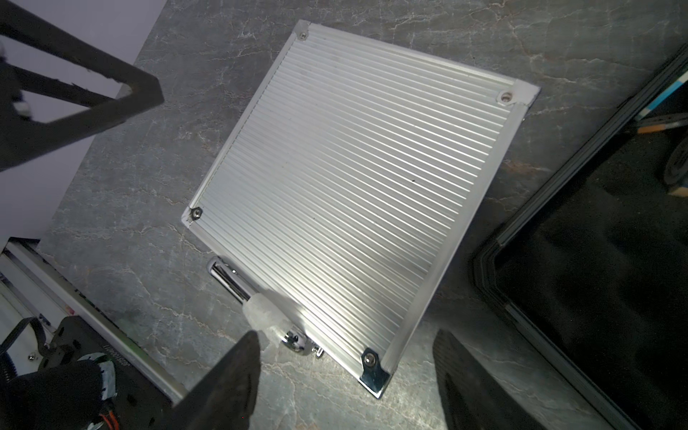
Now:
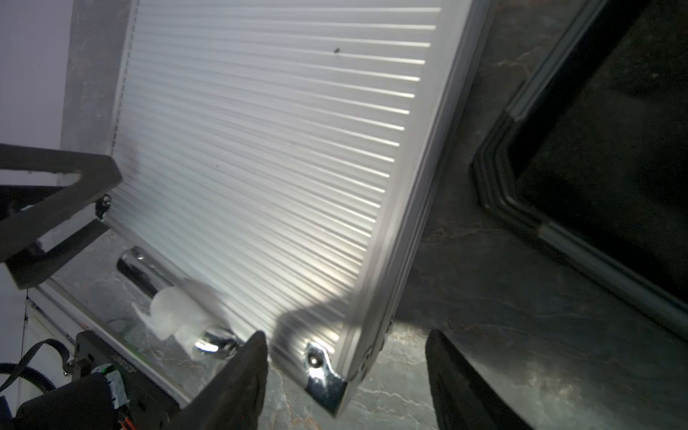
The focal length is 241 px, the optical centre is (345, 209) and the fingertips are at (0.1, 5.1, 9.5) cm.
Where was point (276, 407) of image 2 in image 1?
[283, 413]
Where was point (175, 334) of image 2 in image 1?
[265, 329]
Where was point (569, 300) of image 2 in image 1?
[513, 353]
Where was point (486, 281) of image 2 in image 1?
[465, 332]
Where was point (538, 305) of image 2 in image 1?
[495, 353]
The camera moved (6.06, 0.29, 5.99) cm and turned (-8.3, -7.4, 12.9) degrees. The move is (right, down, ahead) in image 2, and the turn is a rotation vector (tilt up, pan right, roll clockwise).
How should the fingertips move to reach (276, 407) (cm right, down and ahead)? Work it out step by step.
Same point in image 1: (283, 413)
Lens distortion: small
Without the rotation = (283, 413) rotated by (8.3, 7.4, -12.9) degrees = (357, 362)
Parallax in x = 357 − 276 = 81 px
Pixels from centre = 357 − 345 = 12 px
Depth = (focal length × move right − pixels from centre × move ahead) / parallax = (241 × 6.06 − 12 × 5.99) / 81 = (1460.46 − 71.88) / 81 = 1388.58 / 81 = 17.1 cm
Right of the camera ≈ -5.0 cm
Down from the camera ≈ 13.2 cm
Offset = (right, down, depth) − fingertips = (-5.0, 13.2, 17.1) − (0.1, 5.1, 9.5) = (-5.1, 8.1, 7.6) cm
Between the fingers? no
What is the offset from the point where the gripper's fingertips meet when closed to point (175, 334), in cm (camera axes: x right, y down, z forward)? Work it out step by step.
Same point in image 1: (265, 329)
Lens distortion: small
Without the rotation = (265, 329) rotated by (8.3, 7.4, -12.9) degrees = (324, 296)
Parallax in x = 324 − 175 = 149 px
Pixels from centre = 324 − 345 = -21 px
Depth = (focal length × move right − pixels from centre × move ahead) / parallax = (241 × 6.06 − (-21) × 5.99) / 149 = (1460.46 − (-125.79)) / 149 = 1586.25 / 149 = 10.6 cm
Right of the camera ≈ -7.5 cm
Down from the camera ≈ 5.2 cm
Offset = (right, down, depth) − fingertips = (-7.5, 5.2, 10.6) − (0.1, 5.1, 9.5) = (-7.6, 0.1, 1.1) cm
Between the fingers? no
